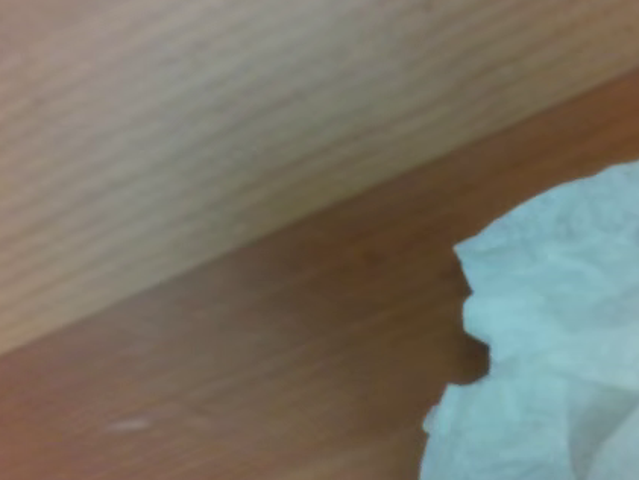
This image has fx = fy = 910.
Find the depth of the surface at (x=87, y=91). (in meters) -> 0.171
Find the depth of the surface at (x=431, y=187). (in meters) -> 0.169
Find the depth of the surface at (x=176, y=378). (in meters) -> 0.184
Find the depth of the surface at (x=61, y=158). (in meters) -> 0.175
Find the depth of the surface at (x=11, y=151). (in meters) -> 0.176
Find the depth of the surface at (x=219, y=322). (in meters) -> 0.180
